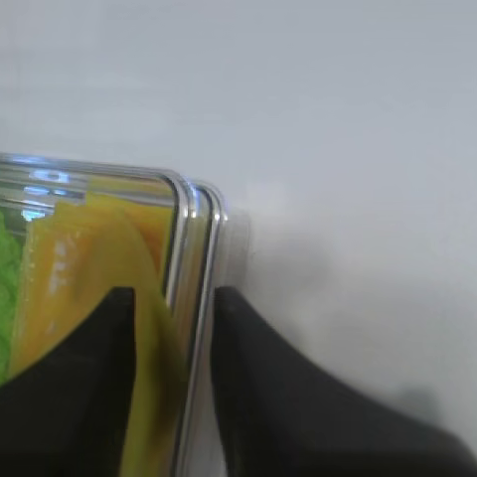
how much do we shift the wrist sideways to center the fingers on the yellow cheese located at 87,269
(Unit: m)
left: 0.030
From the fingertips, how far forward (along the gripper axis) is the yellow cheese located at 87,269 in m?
0.049
